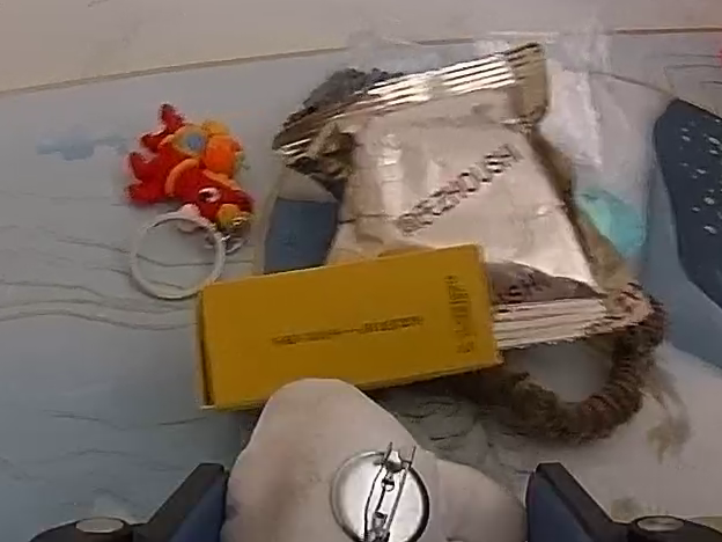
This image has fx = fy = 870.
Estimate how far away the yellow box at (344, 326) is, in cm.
21.2
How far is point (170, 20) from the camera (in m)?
0.362
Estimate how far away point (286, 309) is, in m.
0.209
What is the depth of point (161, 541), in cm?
10.7
